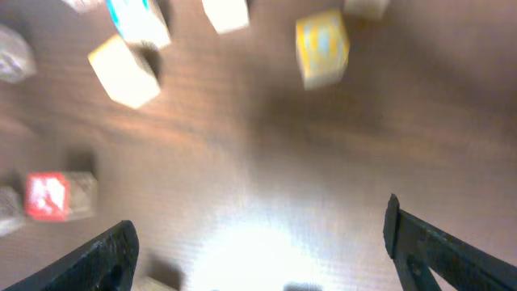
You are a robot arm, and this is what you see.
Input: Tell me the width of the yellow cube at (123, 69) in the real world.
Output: Looks like 3.7 centimeters.
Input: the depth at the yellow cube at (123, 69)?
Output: The camera is 19.1 centimeters from the yellow cube at (123, 69).
